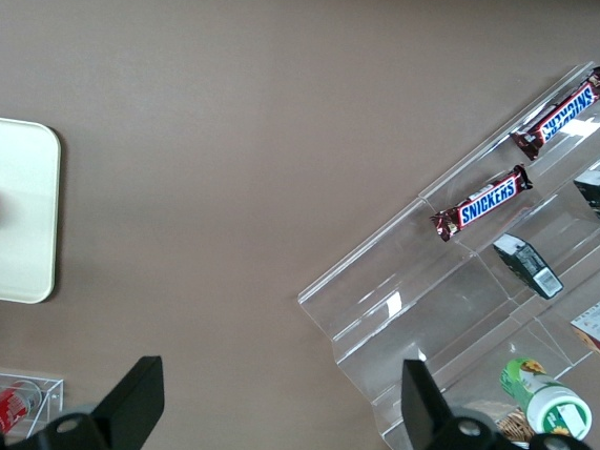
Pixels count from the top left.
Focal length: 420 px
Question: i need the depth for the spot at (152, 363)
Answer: 13.3 centimeters.

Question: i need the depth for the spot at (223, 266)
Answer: 61.7 centimeters.

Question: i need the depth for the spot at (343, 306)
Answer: 61.3 centimeters.

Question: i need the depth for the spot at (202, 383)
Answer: 64.6 centimeters.

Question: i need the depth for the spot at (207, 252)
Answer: 61.5 centimeters.

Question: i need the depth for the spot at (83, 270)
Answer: 63.0 centimeters.

